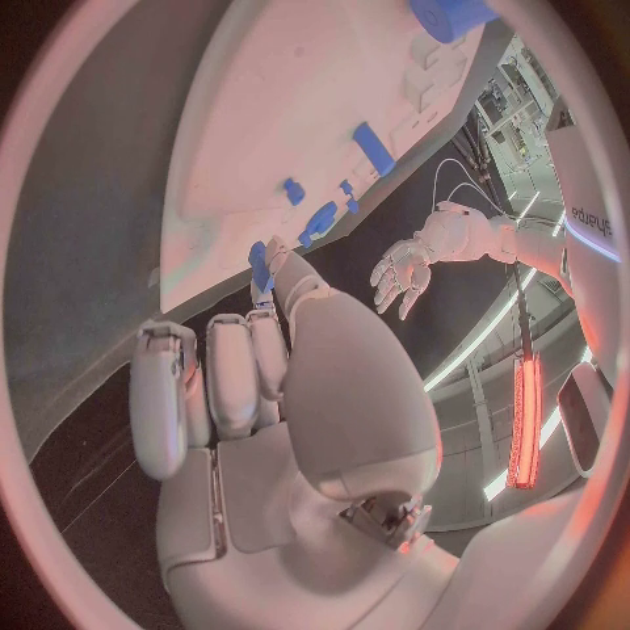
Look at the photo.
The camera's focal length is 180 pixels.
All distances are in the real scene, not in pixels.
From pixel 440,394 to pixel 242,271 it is 3.417 m.
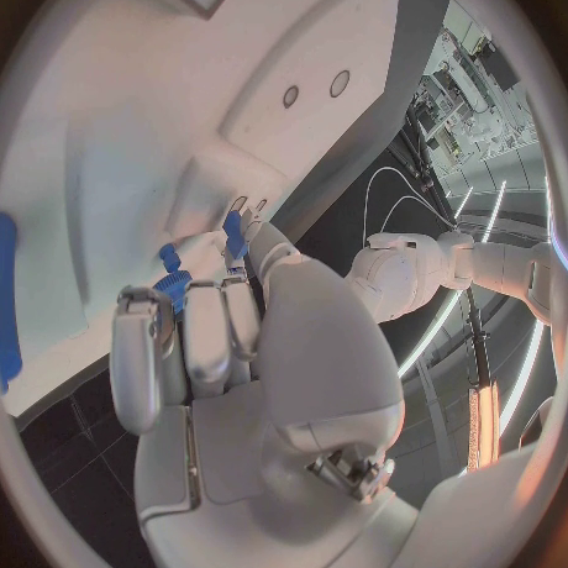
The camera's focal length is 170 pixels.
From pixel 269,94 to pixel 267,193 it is 0.096 m.
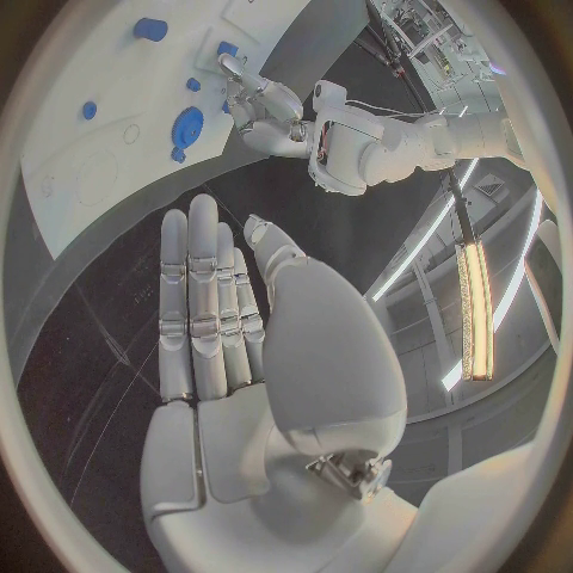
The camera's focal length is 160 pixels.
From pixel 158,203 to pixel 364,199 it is 1.108 m.
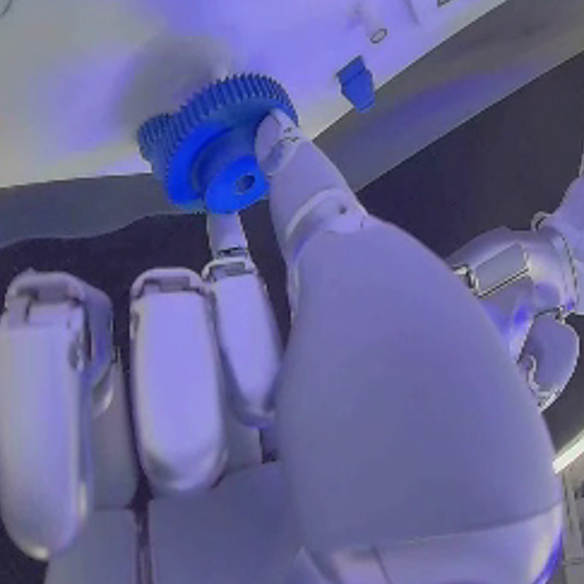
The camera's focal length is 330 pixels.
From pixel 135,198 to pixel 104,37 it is 0.136 m.
